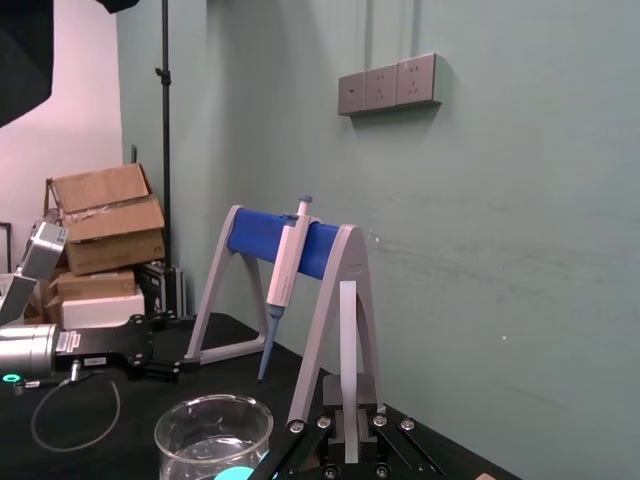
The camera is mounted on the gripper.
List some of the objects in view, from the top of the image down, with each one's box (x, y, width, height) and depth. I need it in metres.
- wall power socket: [338, 53, 109, 63], 0.761 m
- cardboard box: [45, 164, 119, 111], 1.711 m
- pipette: [258, 196, 54, 185], 0.497 m
- cardboard box: [52, 270, 84, 32], 1.614 m
- white box: [62, 287, 82, 43], 1.650 m
- clear glass beaker: [154, 394, 119, 86], 0.357 m

